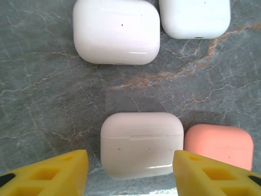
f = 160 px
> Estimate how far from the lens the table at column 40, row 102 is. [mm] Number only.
107
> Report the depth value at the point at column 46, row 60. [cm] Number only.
10.9
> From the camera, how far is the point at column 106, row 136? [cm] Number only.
10.2
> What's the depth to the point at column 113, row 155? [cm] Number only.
10.1
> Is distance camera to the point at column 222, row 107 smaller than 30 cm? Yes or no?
yes
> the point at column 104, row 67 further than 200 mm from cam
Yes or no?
no
